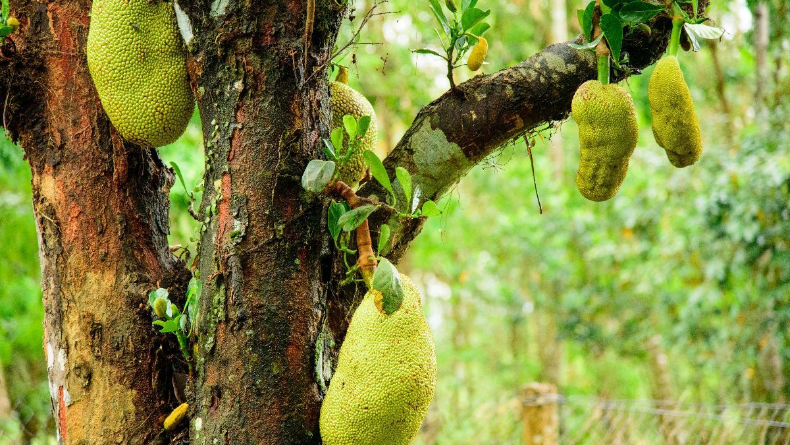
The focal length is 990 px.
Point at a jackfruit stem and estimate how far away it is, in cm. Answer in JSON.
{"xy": [361, 235], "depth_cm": 196.0}
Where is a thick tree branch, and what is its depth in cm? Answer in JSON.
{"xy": [500, 113], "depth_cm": 203.5}
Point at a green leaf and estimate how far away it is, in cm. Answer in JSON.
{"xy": [388, 286], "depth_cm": 182.1}
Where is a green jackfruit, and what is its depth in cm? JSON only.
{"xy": [603, 137], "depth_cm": 192.4}
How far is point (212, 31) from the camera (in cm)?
189.3
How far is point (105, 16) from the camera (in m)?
1.91
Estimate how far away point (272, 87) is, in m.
1.90
